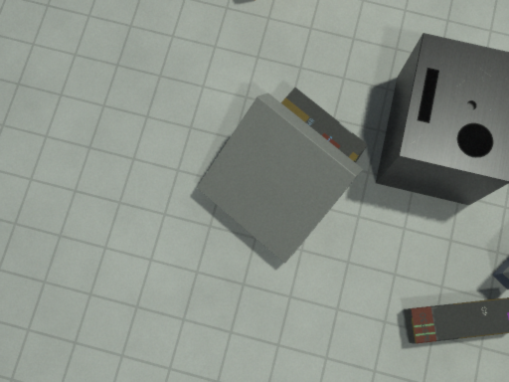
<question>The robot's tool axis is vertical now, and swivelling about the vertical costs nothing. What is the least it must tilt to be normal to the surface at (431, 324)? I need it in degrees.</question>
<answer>about 0 degrees</answer>
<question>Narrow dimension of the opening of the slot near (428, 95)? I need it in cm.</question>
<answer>about 0.8 cm</answer>
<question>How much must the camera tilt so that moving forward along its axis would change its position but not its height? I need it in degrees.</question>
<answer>about 77 degrees</answer>
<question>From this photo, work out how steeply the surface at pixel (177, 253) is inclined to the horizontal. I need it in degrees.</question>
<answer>about 0 degrees</answer>
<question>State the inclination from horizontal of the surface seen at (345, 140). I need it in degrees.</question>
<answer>about 0 degrees</answer>
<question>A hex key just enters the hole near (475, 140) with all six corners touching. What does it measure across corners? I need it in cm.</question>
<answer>about 2.4 cm</answer>
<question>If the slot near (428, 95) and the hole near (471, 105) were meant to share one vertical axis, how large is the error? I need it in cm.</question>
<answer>about 2.9 cm</answer>
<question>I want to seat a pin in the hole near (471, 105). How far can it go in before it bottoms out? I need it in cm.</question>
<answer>about 0.4 cm</answer>
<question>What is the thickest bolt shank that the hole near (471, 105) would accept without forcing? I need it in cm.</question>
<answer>about 0.7 cm</answer>
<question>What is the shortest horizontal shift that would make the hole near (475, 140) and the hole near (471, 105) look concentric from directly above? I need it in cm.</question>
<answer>about 2.4 cm</answer>
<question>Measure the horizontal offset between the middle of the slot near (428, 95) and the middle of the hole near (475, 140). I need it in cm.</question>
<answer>about 4.3 cm</answer>
